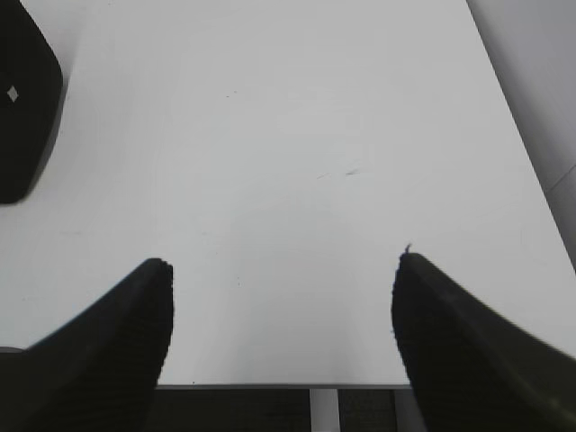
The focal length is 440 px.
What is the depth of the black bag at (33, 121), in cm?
38.8
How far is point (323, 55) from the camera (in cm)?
49.4
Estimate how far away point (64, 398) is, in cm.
6.4
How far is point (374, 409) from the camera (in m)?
1.005
